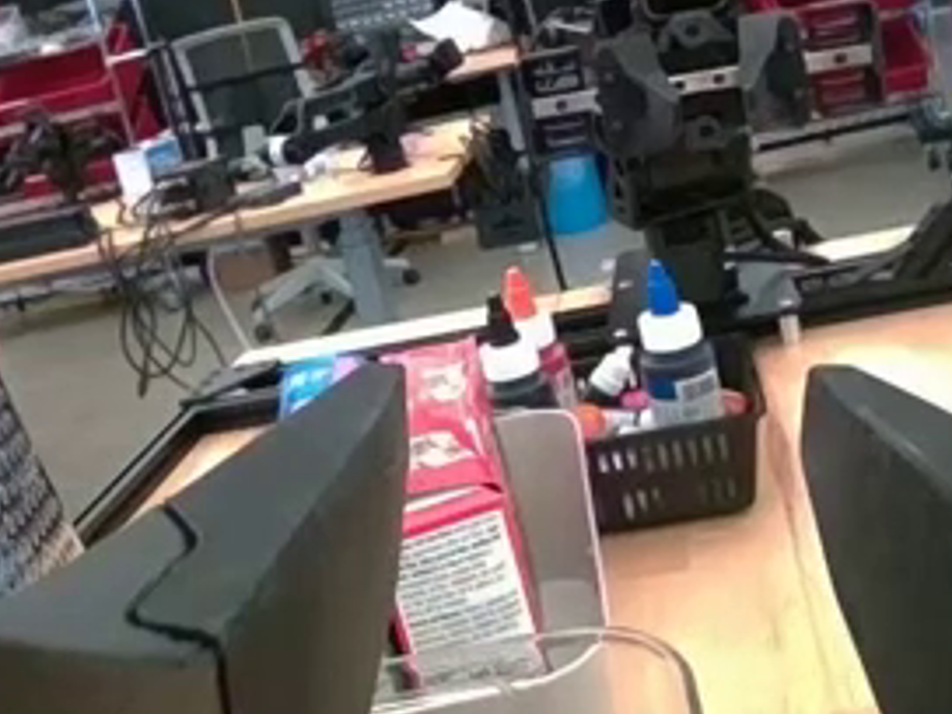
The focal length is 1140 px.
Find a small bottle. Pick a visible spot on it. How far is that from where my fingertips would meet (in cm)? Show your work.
Where the fingertips would meet: pixel (614, 425), depth: about 11.0 cm
Small bottle: pixel (677, 351), depth: about 52.2 cm
Forward = object depth - fingertip depth = 52.2 - 11.0 = 41.2 cm
Right of the fingertips: about 6.7 cm
Down from the fingertips: about 3.8 cm
Distance = sqrt(forward^2 + right^2 + down^2) = sqrt(41.2^2 + 6.7^2 + 3.8^2) = 41.9 cm
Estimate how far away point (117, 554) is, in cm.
6.9
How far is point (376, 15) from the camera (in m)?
4.472
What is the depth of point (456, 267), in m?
3.875
